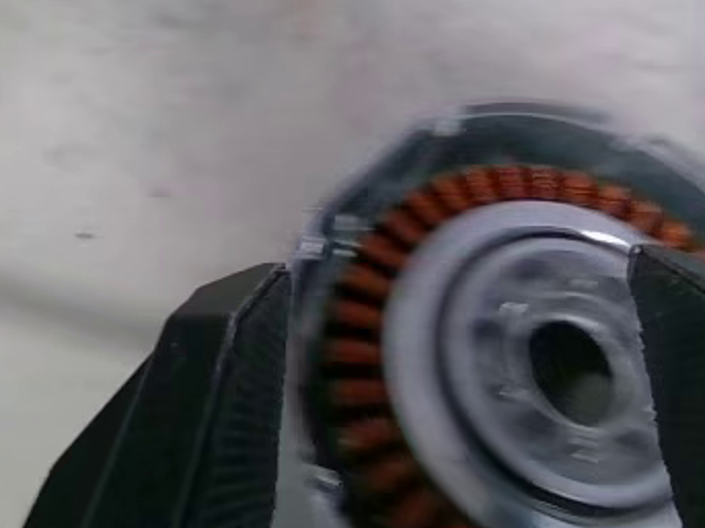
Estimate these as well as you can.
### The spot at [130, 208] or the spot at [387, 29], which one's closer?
the spot at [130, 208]

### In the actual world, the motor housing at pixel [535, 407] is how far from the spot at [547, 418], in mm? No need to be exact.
about 2 millimeters

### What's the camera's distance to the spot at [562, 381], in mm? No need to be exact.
about 123 millimeters

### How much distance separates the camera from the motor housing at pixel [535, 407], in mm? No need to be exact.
about 120 millimeters

